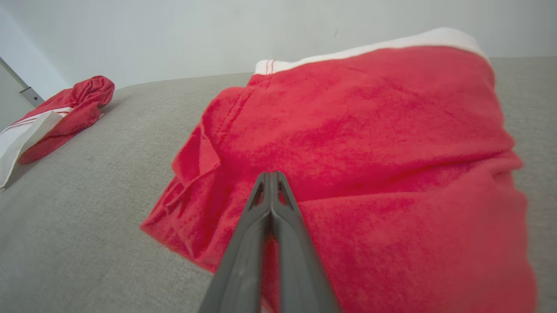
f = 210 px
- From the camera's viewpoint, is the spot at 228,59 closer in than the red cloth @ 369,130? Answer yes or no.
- no
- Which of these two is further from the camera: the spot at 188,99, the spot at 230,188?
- the spot at 188,99
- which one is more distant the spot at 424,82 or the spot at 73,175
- the spot at 73,175
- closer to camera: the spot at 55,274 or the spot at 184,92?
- the spot at 55,274
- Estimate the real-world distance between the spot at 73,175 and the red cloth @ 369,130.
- around 0.30 m
